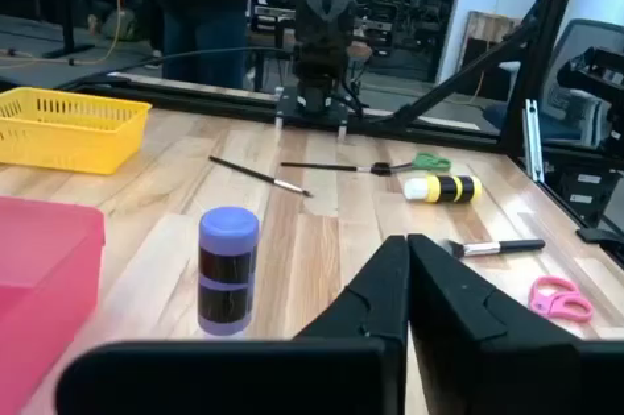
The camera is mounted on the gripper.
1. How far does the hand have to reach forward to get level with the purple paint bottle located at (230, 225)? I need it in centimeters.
Approximately 12.3 cm
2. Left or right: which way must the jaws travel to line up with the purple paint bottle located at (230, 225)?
Left
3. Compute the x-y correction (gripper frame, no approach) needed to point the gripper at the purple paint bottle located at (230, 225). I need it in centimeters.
Left by 9.1 cm and down by 5.1 cm
